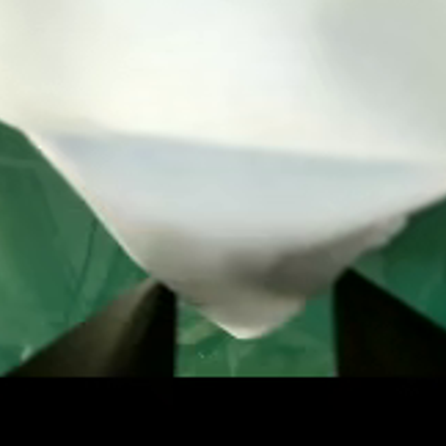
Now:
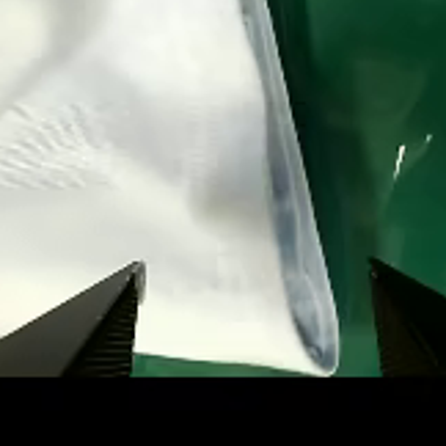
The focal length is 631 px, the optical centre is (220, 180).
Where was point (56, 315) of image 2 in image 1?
on the gripper
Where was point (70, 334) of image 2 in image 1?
on the gripper
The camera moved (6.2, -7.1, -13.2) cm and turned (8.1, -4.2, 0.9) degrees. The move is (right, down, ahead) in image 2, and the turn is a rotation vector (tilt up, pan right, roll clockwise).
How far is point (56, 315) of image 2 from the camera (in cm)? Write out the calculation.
Match in image 1: it moves with the camera, so can't triangulate
Depth by eye ≈ 13.2 cm
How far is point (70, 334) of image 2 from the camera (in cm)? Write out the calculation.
Match in image 1: it moves with the camera, so can't triangulate
Depth by eye ≈ 12.3 cm
